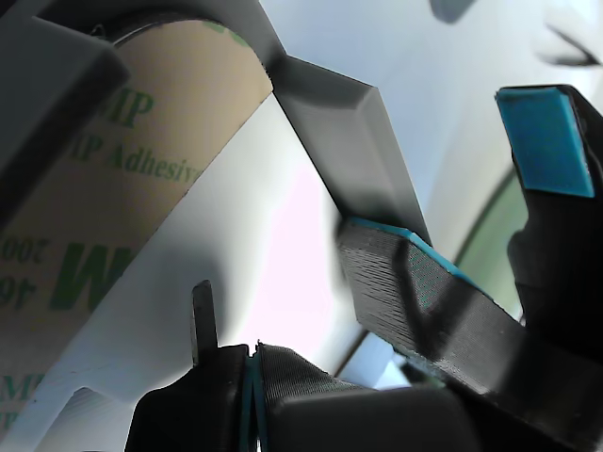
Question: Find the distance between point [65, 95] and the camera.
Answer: 0.064 m

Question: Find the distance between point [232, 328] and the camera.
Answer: 0.137 m

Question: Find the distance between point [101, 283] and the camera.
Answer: 0.100 m

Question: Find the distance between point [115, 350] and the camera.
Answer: 0.111 m

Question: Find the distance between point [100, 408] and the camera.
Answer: 0.115 m

